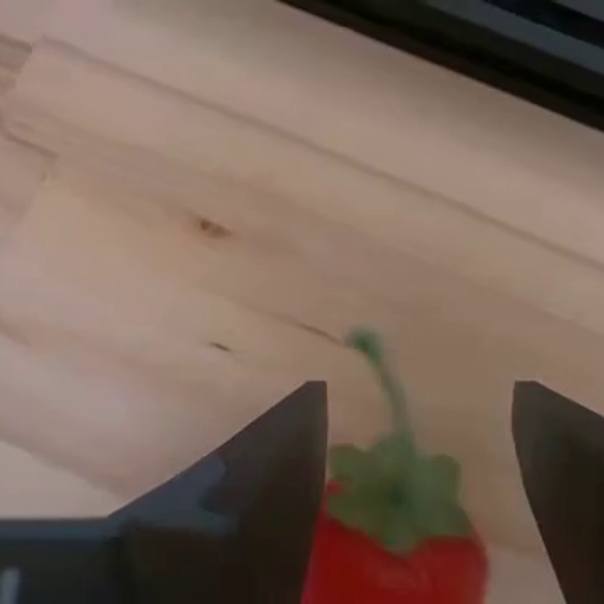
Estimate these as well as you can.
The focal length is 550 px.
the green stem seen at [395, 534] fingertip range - 3.7 cm.
